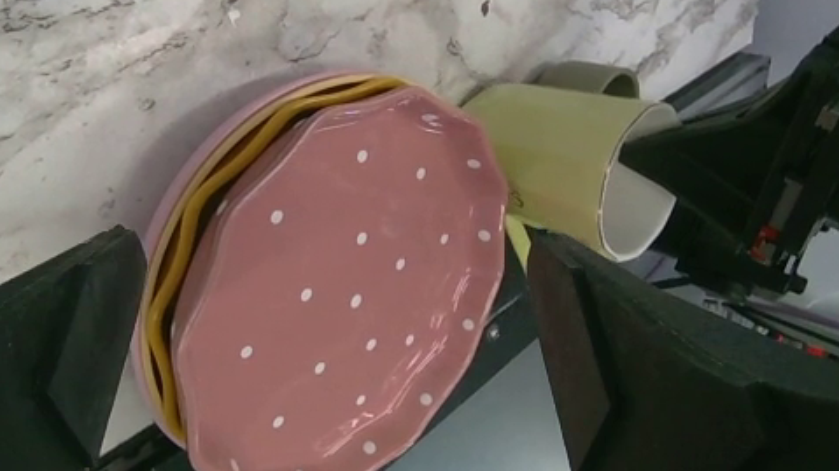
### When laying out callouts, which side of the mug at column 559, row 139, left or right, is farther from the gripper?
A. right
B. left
A. right

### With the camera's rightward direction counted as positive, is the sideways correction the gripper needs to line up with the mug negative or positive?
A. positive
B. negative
A. positive

